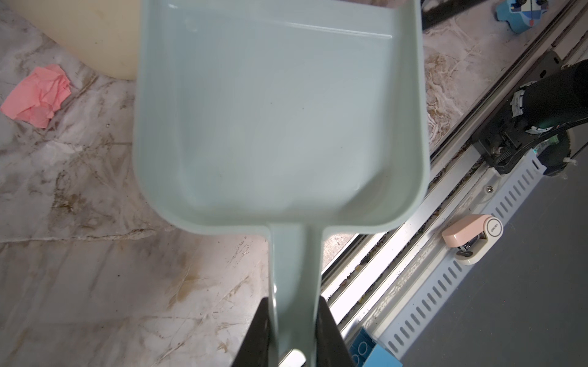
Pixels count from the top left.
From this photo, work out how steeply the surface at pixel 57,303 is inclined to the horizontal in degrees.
about 0°
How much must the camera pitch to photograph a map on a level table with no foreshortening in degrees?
about 11°
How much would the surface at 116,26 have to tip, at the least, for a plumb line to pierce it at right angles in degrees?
about 82°
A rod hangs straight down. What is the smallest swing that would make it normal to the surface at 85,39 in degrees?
about 89°
